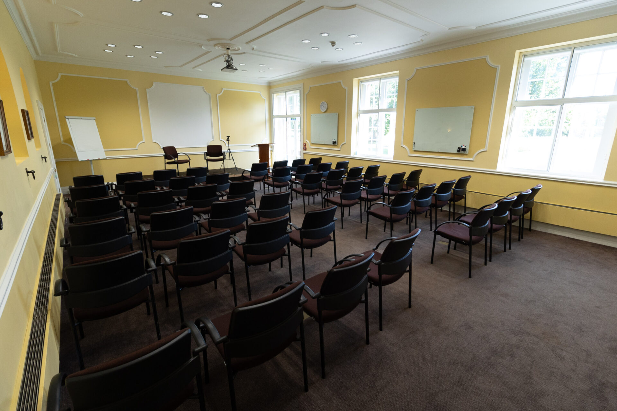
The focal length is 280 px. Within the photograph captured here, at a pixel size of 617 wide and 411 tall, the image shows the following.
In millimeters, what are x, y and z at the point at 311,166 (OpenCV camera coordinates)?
(64, -919, 6645)

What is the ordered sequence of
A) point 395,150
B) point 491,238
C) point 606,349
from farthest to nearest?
point 395,150, point 491,238, point 606,349

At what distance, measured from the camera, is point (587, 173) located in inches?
183

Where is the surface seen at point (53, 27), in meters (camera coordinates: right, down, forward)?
(-4.58, -3.20, 5.07)

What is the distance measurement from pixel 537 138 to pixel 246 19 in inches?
219

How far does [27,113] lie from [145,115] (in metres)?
4.83

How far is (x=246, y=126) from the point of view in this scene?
426 inches

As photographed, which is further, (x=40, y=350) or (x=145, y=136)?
(x=145, y=136)

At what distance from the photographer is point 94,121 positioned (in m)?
7.73

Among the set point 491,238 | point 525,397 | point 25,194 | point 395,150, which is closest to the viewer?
point 525,397

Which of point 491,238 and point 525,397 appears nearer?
point 525,397

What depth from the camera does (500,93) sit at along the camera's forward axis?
17.3 feet

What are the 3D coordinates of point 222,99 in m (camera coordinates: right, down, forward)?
(-3.06, -3.81, 10.09)

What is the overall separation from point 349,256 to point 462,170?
478 cm

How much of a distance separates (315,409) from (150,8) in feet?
18.2

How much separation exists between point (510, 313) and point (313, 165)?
5112 millimetres

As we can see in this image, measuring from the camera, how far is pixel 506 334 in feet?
8.07

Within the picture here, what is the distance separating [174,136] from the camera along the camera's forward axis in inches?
367

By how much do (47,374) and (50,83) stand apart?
338 inches

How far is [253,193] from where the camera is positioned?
4.59m

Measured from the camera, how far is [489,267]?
3.62m

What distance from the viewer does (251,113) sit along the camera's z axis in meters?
10.9

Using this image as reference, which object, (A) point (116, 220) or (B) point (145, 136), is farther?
(B) point (145, 136)
